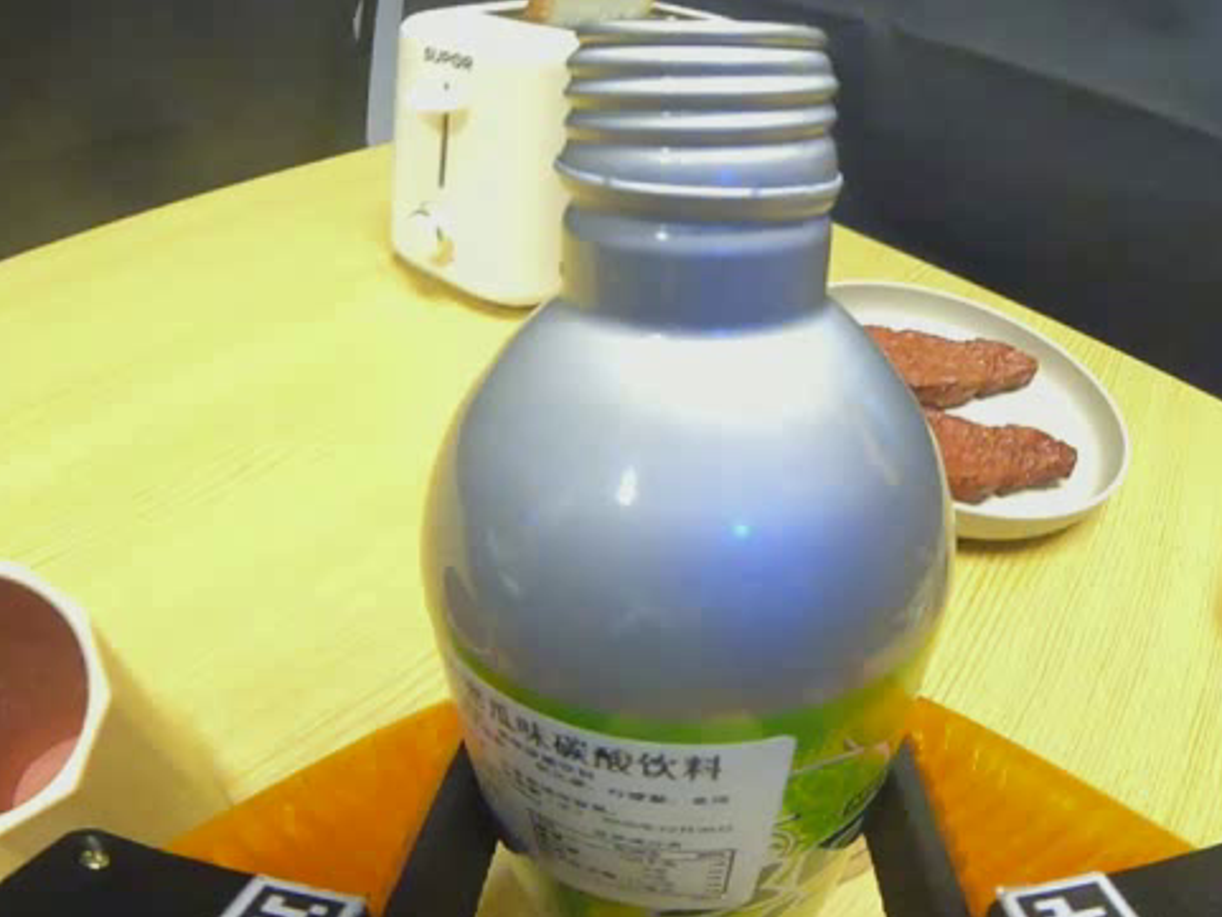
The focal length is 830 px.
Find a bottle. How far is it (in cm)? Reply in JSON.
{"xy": [689, 511], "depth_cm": 7.5}
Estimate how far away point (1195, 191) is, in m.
0.538
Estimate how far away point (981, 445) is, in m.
0.365
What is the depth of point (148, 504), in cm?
31.0
